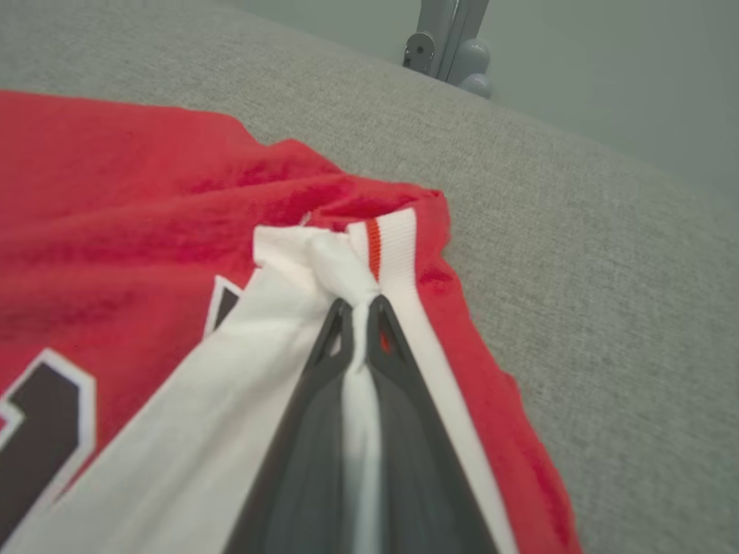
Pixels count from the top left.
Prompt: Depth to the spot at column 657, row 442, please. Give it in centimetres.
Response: 12.1 cm

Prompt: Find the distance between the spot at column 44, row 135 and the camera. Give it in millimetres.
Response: 143 mm

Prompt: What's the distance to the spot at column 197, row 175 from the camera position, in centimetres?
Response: 14.2 cm

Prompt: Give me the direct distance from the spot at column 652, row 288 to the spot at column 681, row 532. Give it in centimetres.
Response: 8.8 cm

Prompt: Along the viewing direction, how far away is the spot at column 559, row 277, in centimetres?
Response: 15.3 cm

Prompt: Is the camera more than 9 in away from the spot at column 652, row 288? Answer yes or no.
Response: no

